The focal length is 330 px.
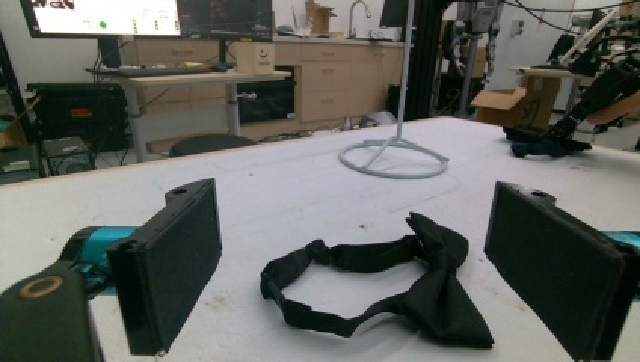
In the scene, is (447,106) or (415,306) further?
(447,106)

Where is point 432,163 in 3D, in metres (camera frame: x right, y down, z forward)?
(0.144, -0.022, 0.420)

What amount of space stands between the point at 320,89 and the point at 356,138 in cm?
254.8

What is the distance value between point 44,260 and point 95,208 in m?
0.074

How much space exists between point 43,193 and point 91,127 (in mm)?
2419

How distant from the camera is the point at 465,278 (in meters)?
0.210

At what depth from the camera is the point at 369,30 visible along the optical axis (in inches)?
129.96

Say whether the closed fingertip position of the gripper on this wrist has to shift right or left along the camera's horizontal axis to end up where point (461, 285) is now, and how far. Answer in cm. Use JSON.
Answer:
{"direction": "right", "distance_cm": 7.0}

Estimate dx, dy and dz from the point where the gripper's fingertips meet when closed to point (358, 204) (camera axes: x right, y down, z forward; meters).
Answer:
(0.026, 0.014, 0.192)

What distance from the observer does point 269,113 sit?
2789mm

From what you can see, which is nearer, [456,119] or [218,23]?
[456,119]

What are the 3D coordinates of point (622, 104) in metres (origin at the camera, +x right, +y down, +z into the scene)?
(0.381, -0.096, 0.411)

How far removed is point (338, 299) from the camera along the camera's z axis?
190 mm

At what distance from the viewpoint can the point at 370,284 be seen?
0.664 feet

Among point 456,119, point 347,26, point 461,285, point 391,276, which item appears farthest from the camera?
point 347,26

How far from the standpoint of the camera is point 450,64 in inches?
131.15

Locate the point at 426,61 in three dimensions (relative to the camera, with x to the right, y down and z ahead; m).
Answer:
(0.677, -0.768, 2.088)

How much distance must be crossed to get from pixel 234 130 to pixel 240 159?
5.687 ft

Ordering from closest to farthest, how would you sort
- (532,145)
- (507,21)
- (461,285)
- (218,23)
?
(461,285) < (532,145) < (218,23) < (507,21)

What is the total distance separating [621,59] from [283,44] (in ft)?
8.181

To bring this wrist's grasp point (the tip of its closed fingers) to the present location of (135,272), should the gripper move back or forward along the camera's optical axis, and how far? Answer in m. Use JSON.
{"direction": "back", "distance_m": 0.054}

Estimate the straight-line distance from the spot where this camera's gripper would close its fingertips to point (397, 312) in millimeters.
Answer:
87

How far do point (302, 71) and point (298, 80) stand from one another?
86mm

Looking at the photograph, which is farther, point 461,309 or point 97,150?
point 97,150

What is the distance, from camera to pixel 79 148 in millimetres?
1415

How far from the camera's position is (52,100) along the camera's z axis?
2155 millimetres

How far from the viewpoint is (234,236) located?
25.1 cm
